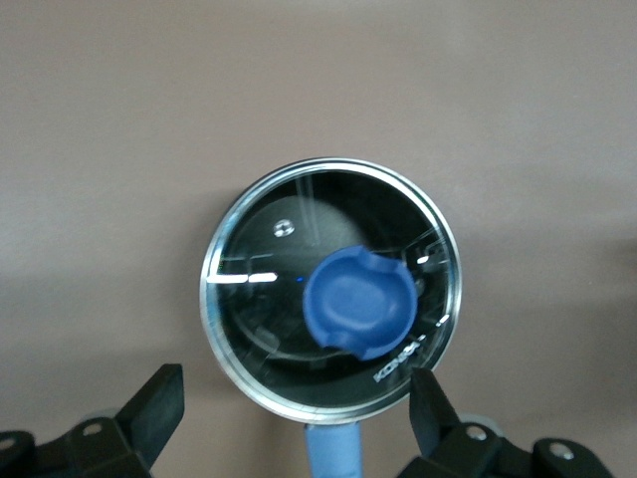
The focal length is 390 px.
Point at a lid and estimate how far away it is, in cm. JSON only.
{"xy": [259, 289], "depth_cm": 30.3}
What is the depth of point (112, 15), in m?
0.302
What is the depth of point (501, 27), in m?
0.369
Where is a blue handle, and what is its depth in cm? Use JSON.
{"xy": [334, 450], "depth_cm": 25.6}
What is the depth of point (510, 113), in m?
0.371
